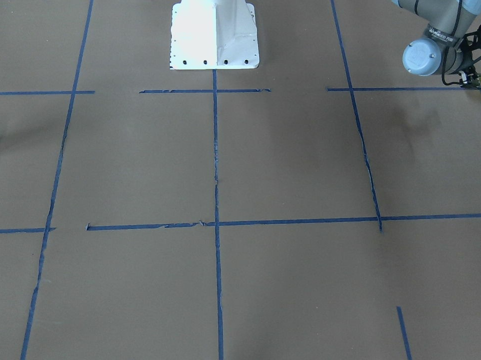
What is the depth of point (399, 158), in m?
0.93
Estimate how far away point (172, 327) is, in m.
0.74
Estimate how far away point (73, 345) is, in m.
0.72
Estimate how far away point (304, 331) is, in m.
0.75
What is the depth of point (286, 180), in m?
0.89
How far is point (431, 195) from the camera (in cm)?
88.8
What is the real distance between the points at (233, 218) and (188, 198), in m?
0.12
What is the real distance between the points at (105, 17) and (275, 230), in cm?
85.7
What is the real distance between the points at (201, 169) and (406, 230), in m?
0.53
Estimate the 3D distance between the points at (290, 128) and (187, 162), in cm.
29.8
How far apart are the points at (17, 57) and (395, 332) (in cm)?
123.7
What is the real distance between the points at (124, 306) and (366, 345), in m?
0.53
